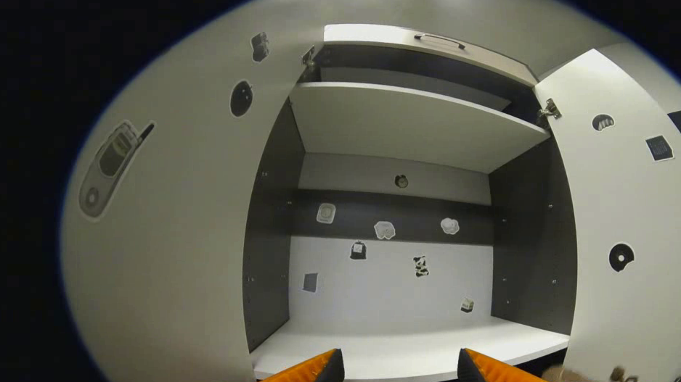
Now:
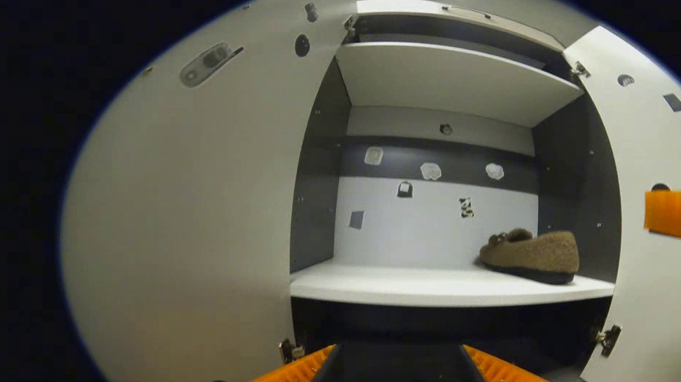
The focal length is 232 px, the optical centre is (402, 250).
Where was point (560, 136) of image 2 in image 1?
[519, 186]
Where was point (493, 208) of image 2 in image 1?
[448, 265]
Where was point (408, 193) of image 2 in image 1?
[361, 254]
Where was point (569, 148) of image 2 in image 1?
[528, 200]
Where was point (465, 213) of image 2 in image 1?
[419, 272]
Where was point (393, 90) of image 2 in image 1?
[348, 140]
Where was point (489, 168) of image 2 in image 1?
[444, 223]
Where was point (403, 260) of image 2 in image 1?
[359, 321]
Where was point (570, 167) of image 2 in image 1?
[528, 221]
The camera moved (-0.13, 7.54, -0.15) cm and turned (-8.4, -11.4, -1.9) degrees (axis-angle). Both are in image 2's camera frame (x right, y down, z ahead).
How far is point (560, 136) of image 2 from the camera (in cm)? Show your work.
Same point in image 1: (519, 186)
Lens distortion: too large to triangulate
Depth by eye ≈ 36.5 cm
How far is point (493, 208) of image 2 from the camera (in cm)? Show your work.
Same point in image 1: (448, 265)
Lens distortion: too large to triangulate
Depth by eye ≈ 49.2 cm
